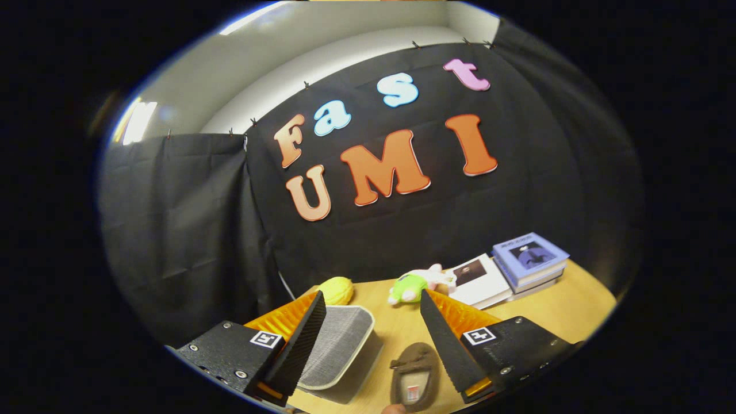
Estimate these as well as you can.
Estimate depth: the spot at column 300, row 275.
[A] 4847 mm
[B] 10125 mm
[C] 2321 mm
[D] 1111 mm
[D]
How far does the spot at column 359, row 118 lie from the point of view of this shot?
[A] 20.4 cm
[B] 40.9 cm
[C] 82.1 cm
[C]
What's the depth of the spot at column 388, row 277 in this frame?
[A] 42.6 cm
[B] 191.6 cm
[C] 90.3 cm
[C]
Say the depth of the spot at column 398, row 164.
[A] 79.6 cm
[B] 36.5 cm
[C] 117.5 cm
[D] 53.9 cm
[A]
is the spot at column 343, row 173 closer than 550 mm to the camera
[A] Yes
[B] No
[B]
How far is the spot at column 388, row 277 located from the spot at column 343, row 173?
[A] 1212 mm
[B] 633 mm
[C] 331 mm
[B]
